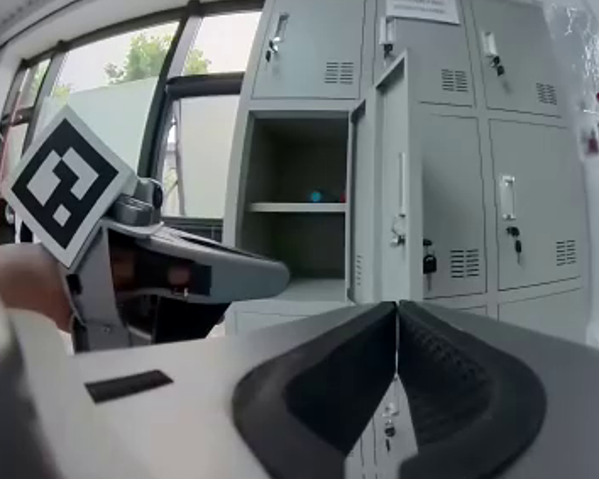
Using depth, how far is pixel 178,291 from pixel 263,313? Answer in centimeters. 43.0
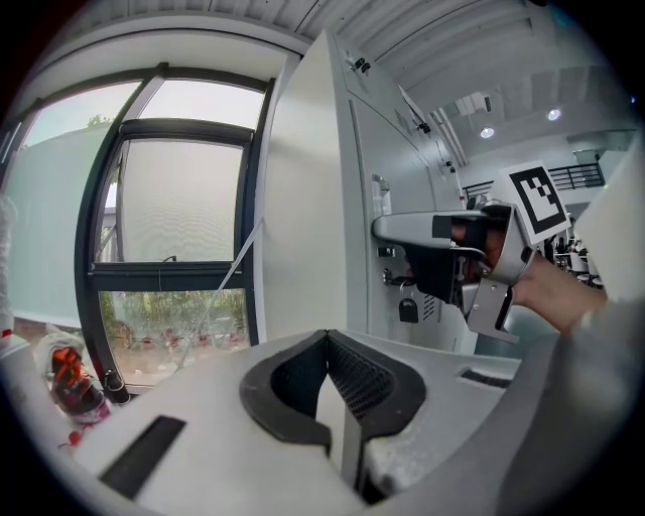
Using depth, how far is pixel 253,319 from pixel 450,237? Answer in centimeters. 82.3
